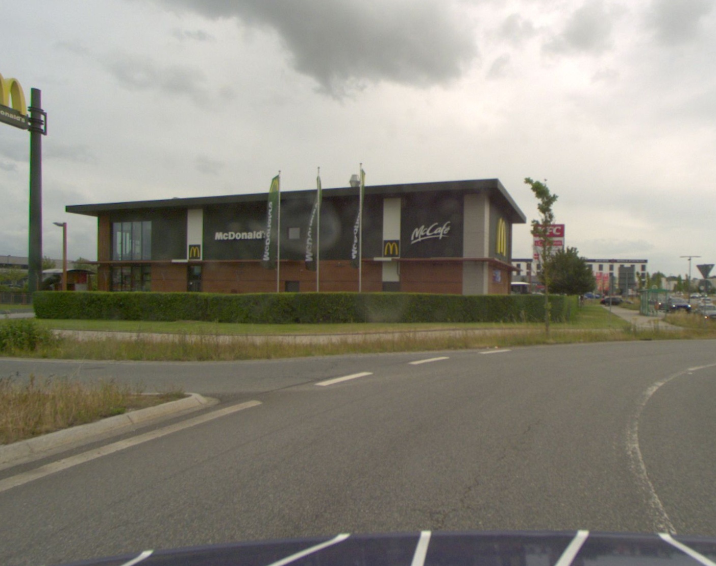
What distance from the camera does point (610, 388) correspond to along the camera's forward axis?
7716 millimetres

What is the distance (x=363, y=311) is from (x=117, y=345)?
37.5ft

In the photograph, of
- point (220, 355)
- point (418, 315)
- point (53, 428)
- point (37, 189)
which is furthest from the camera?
point (37, 189)

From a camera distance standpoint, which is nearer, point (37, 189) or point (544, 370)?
point (544, 370)

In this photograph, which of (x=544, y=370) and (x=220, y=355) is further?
(x=220, y=355)

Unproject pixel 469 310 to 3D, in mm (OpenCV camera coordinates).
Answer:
(6413, 1504, 25449)

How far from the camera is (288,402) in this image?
7.53 metres

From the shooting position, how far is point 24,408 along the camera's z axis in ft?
21.4

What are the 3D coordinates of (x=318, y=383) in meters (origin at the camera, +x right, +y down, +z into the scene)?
(-0.69, 1.93, 9.09)

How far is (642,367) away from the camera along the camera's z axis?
33.2ft

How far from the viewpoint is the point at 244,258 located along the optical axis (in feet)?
136

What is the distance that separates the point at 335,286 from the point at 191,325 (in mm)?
16034

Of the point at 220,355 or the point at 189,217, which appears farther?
the point at 189,217

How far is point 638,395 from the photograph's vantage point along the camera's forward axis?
7.07 meters

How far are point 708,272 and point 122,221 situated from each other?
48.1 meters

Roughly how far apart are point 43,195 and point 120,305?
28.8 meters

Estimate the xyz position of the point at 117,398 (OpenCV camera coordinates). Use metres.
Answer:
(-3.16, 1.56, 6.78)

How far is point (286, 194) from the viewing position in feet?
123

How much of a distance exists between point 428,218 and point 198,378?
2503cm

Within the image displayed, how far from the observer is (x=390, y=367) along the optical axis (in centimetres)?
1060

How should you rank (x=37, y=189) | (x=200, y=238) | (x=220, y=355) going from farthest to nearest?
(x=37, y=189)
(x=200, y=238)
(x=220, y=355)

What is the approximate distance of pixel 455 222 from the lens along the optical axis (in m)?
34.1

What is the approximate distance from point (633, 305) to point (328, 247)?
122ft
